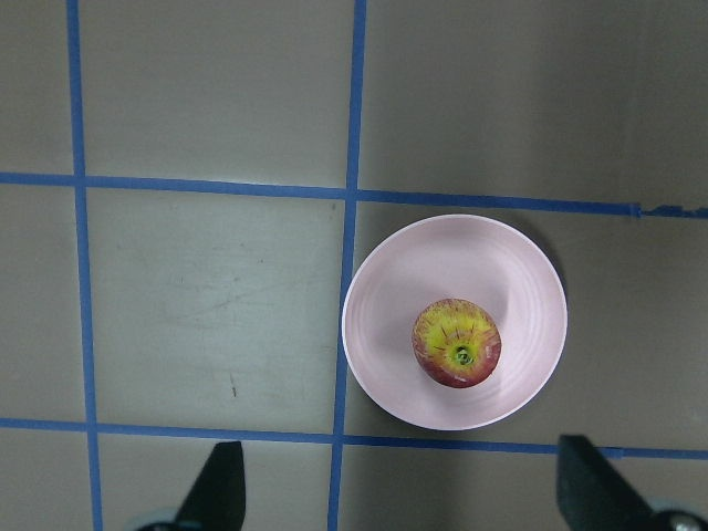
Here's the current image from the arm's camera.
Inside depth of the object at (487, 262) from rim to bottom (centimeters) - 2.4 cm
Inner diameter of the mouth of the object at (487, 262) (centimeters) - 19.1 cm
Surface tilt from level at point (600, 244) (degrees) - 0°
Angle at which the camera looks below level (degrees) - 78°
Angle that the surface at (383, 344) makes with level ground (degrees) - 8°
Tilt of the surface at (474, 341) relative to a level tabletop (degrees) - 5°
